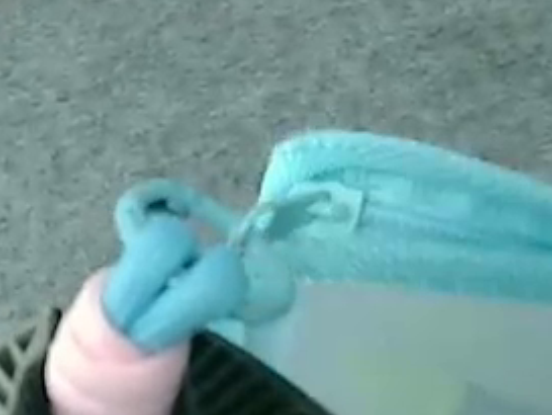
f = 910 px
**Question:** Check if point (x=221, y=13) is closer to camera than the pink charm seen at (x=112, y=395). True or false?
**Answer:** False.

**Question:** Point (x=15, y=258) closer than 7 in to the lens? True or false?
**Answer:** False.

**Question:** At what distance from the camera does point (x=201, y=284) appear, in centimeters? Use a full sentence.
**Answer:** Relative to the camera, point (x=201, y=284) sits at a depth of 10.6 cm.

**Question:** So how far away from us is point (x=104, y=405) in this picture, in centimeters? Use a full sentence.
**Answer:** Point (x=104, y=405) lies at roughly 10.8 cm from the camera.

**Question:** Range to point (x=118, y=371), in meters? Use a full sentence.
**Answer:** Point (x=118, y=371) lies at roughly 0.106 m from the camera.

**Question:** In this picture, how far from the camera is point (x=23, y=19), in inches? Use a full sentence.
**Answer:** Relative to the camera, point (x=23, y=19) sits at a depth of 17.1 in.

